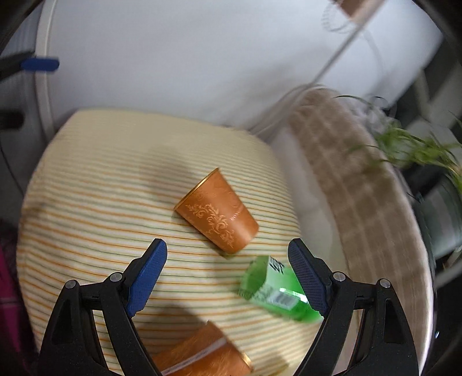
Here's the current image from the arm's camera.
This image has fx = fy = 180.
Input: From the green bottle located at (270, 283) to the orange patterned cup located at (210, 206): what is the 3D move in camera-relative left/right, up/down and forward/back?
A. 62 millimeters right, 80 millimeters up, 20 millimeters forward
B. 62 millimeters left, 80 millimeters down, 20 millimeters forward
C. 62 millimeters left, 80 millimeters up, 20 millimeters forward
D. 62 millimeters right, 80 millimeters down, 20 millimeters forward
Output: C
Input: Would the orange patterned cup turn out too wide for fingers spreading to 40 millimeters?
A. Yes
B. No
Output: A
